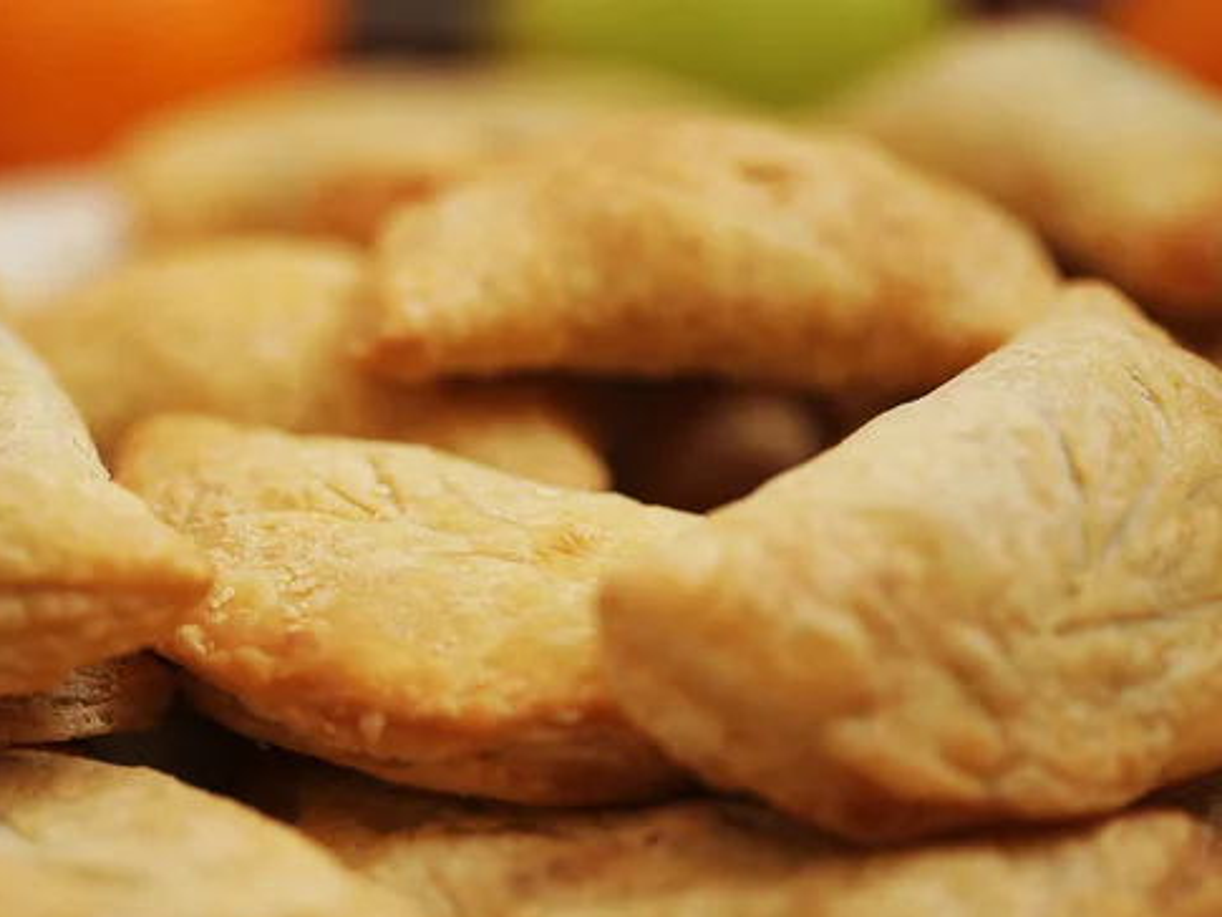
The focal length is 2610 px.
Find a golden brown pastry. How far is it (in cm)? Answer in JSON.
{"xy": [704, 265], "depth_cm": 36.1}
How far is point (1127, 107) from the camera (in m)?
0.44
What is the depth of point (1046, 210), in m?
0.43
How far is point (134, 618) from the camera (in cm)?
28.6
